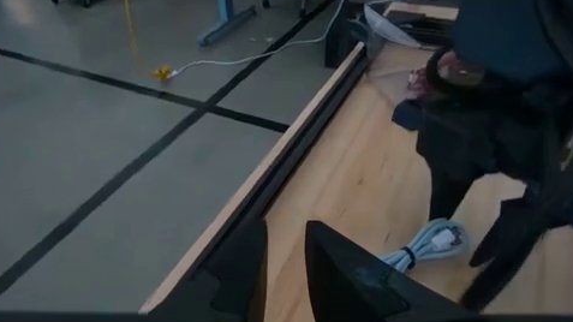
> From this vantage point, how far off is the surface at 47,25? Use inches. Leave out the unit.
125.3
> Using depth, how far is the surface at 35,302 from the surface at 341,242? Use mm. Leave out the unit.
1468
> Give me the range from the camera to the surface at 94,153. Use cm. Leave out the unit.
183.8
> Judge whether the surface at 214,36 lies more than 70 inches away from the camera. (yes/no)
yes
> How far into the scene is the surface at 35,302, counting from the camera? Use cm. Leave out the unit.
120.4
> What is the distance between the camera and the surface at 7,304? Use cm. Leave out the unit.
119.6
